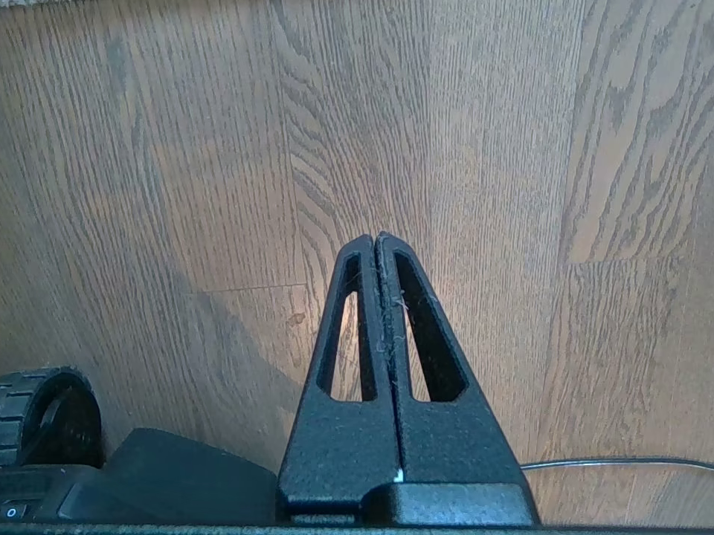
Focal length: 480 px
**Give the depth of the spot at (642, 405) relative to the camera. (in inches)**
Looks like 21.7 in.

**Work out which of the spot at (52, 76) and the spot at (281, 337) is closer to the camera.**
the spot at (52, 76)

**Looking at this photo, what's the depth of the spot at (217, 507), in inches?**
Somewhere near 17.8 in.

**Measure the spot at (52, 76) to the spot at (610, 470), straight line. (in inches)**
roughly 28.8 in

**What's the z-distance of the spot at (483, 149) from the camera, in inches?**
Depth: 17.1 in.

